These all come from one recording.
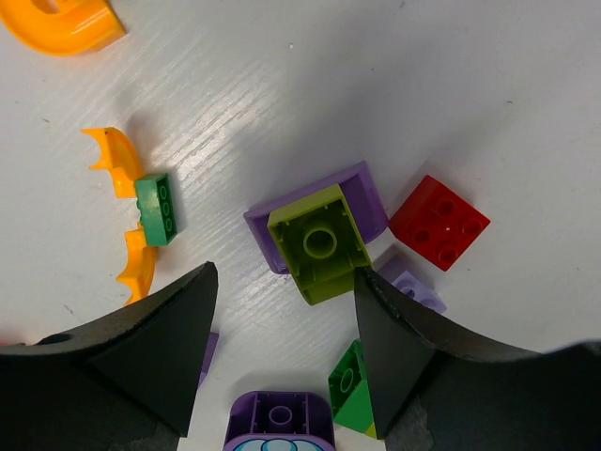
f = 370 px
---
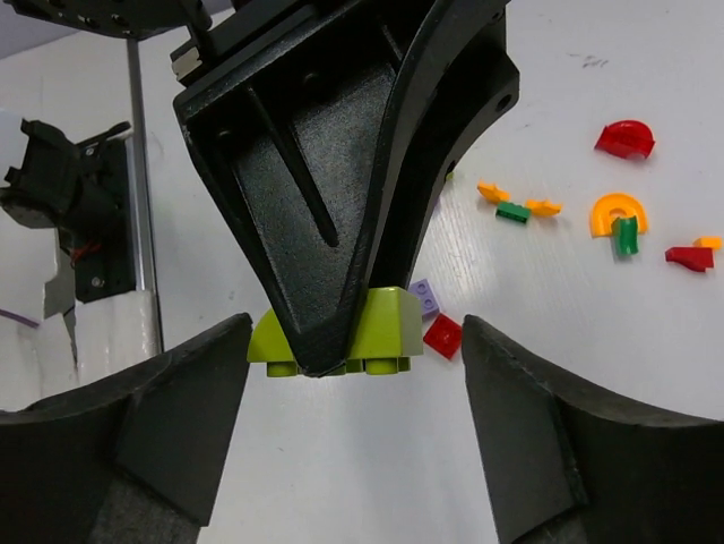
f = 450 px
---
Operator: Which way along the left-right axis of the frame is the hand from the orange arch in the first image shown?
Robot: right
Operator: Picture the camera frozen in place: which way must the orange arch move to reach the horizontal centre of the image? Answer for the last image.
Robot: left
